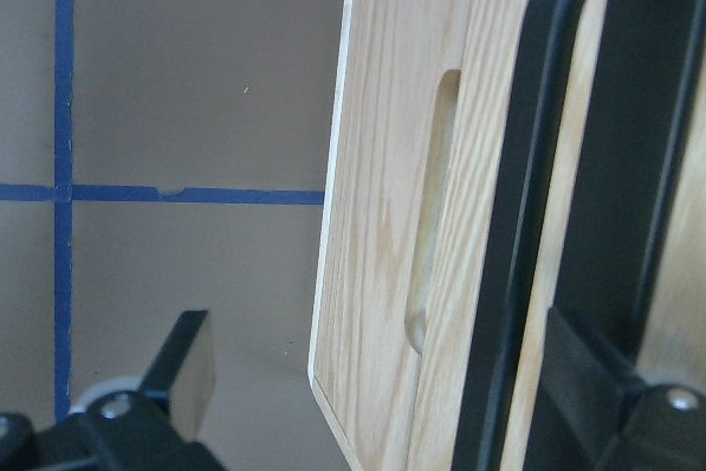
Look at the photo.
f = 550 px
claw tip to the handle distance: 5.7 centimetres.
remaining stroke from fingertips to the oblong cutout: 8.7 centimetres.
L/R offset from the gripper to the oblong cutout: Right 2.9 centimetres.
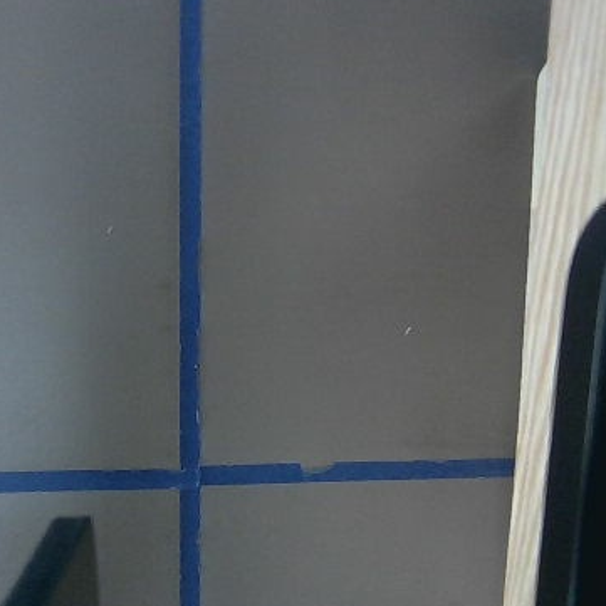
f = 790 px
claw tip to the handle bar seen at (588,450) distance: 5.9 centimetres.
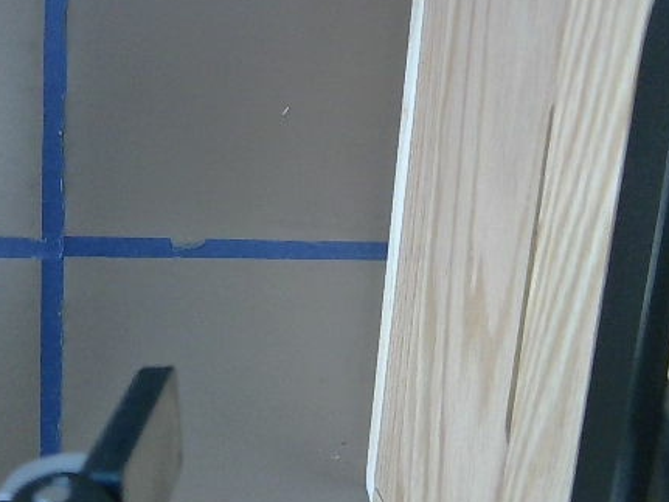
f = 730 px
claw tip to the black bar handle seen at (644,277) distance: 6.3 centimetres.
